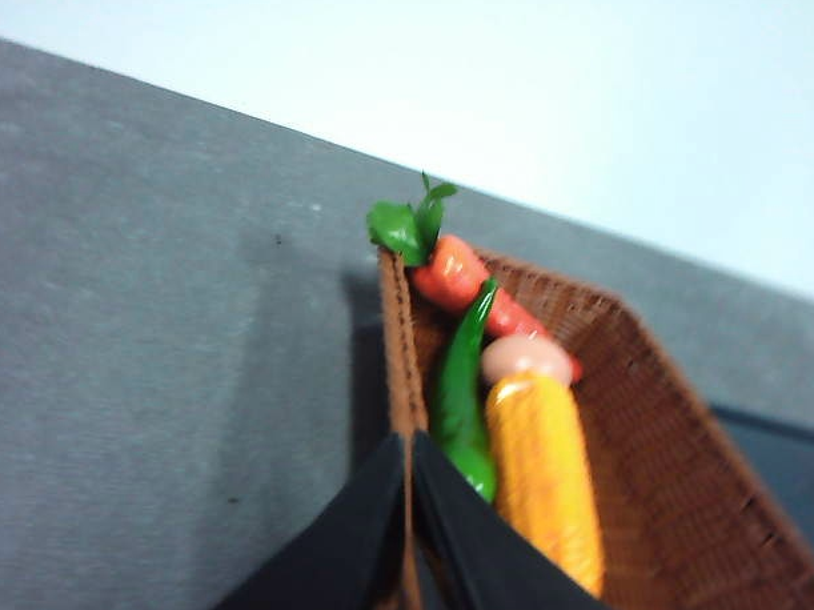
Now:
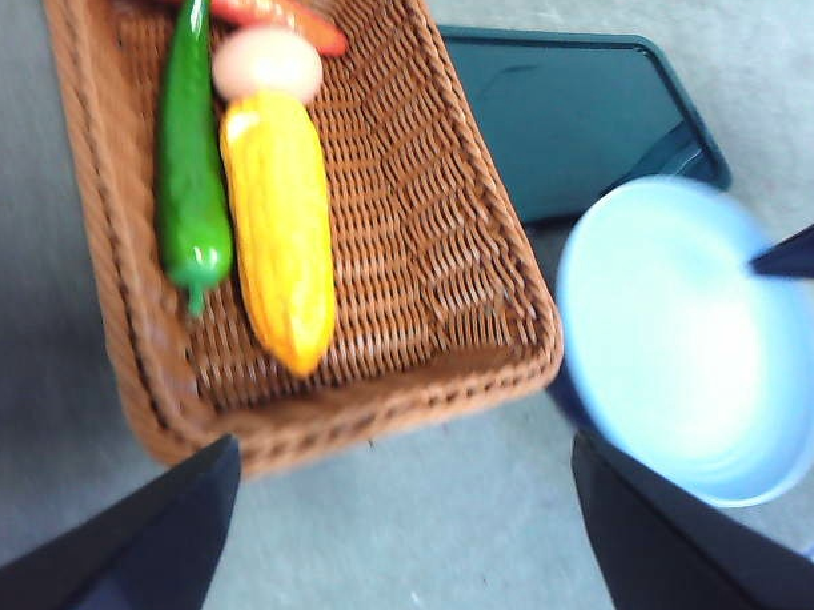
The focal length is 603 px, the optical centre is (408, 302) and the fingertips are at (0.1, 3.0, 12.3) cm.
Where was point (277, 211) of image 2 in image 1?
[546, 457]
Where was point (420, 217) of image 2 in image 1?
[666, 529]
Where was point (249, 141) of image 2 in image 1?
[519, 400]
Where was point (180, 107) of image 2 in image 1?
[457, 372]
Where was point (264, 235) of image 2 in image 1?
[533, 473]
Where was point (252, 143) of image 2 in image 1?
[522, 401]
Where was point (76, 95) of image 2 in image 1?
[399, 331]
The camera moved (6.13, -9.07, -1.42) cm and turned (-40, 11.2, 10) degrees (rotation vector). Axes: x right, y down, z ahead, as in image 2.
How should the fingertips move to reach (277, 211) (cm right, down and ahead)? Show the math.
In image 1: (546, 457)
Lens distortion: small
Without the rotation = (546, 457) rotated by (40, -11.2, -10) degrees = (414, -2)
Parallax in y = -2 - 211 = -213 px
Pixels from centre = -2 - 302 = -304 px
Depth = (focal length * move down - pixels from centre * move ahead) / parallax = (603 * (-9.07) - (-304) * (-1.42)) / (-213) = (-5469.21 - 431.68) / (-213) = -5900.89 / (-213) = 27.7 cm
Right of the camera = (x - centre x) * depth / focal length = (277 - 408) * 27.7 / 603 = -6.0 cm
Down from the camera = (y - centre y) * depth / focal length = (211 - 302) * 27.7 / 603 = -4.2 cm
Offset = (right, down, depth) - fingertips = (-6.0, -4.2, 27.7) - (0.1, 3.0, 12.3) = (-6.1, -7.2, 15.4) cm
Would the fingertips close on that exact spot? no
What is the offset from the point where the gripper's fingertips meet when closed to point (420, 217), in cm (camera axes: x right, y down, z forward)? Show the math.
In image 1: (666, 529)
Lens distortion: small
Without the rotation = (666, 529) rotated by (40, -11.2, -10) degrees = (531, 53)
Parallax in y = 53 - 217 = -164 px
Pixels from centre = 53 - 302 = -249 px
Depth = (focal length * move down - pixels from centre * move ahead) / parallax = (603 * (-9.07) - (-249) * (-1.42)) / (-164) = (-5469.21 - 353.58) / (-164) = -5822.79 / (-164) = 35.5 cm
Right of the camera = (x - centre x) * depth / focal length = (420 - 408) * 35.5 / 603 = 0.7 cm
Down from the camera = (y - centre y) * depth / focal length = (217 - 302) * 35.5 / 603 = -5.0 cm
Offset = (right, down, depth) - fingertips = (0.7, -5.0, 35.5) - (0.1, 3.0, 12.3) = (0.6, -8.0, 23.2) cm
Would the fingertips close on that exact spot? no
